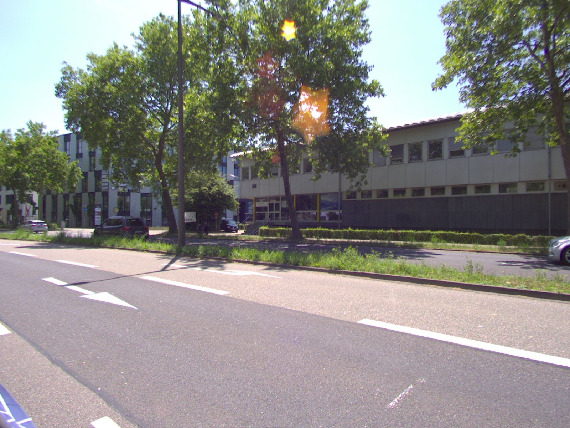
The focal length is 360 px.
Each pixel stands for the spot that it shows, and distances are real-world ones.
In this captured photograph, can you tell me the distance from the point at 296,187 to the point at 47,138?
47750mm

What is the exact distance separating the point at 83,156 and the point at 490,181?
6722cm

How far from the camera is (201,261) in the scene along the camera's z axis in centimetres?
1272

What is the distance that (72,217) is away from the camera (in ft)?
221

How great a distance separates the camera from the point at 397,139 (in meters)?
28.7

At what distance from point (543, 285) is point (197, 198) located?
4020 centimetres

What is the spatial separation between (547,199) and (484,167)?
409 cm

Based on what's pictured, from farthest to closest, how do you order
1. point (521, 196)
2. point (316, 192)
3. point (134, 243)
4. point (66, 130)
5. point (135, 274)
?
point (316, 192), point (66, 130), point (521, 196), point (134, 243), point (135, 274)

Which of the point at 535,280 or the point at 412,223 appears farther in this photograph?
the point at 412,223

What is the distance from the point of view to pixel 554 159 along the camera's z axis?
22089 mm

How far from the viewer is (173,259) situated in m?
13.7

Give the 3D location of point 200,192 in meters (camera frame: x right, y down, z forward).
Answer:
(-10.53, -2.62, 43.76)

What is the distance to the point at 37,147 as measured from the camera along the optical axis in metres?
51.2

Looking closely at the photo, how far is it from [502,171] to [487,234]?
4.26 meters

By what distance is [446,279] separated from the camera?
7.94 m

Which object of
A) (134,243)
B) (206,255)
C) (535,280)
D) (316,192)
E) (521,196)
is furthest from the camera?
(316,192)

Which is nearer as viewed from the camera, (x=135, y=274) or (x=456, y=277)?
(x=456, y=277)

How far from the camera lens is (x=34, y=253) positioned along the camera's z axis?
53.6 ft

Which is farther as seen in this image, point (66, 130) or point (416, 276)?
point (66, 130)

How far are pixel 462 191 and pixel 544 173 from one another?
660 centimetres

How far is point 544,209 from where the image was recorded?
2278 cm

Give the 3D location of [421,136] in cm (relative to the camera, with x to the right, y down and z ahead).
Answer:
(1045, -578, 2740)

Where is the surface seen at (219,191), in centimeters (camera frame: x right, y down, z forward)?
(-820, -279, 4462)
